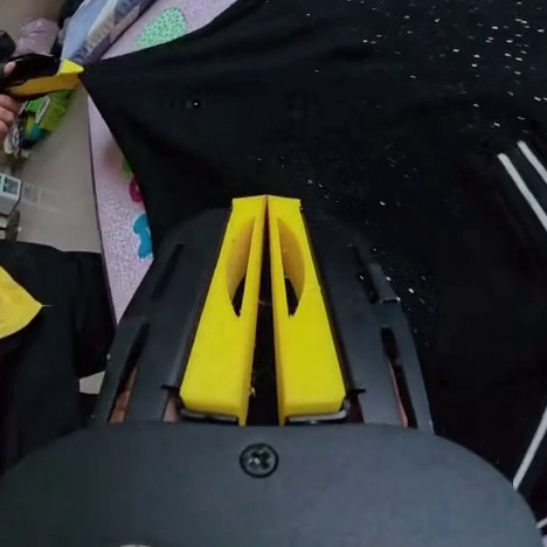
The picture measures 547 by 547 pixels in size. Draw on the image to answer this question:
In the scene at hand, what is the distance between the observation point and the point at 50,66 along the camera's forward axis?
0.260 metres

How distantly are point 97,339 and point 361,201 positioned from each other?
38.5 centimetres

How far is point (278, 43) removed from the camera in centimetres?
23.7

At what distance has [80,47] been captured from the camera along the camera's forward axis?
1.326 ft

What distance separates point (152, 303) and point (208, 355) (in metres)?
0.020

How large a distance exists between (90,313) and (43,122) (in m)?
2.815

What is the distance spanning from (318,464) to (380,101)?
0.684 ft

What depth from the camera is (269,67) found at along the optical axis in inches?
9.36

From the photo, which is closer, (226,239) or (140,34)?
(226,239)

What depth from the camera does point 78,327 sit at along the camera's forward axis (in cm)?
38.3

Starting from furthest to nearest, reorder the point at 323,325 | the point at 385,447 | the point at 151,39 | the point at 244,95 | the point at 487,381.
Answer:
1. the point at 151,39
2. the point at 244,95
3. the point at 487,381
4. the point at 323,325
5. the point at 385,447

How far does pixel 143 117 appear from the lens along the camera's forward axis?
0.896 feet

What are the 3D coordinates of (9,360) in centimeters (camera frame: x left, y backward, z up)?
(28.0, -28.8, -11.0)

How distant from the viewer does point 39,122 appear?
217.2 centimetres

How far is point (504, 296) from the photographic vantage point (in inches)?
5.79

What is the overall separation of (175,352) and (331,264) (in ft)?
0.150

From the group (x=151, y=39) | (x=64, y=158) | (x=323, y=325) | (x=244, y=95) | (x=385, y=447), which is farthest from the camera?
(x=64, y=158)

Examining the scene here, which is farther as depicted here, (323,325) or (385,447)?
(323,325)

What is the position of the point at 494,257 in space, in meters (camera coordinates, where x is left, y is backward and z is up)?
(-0.115, -0.151, 0.003)

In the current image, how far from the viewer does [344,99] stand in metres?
0.202

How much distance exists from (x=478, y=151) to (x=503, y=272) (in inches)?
2.70

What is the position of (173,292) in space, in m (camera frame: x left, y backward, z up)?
(0.025, -0.081, -0.005)
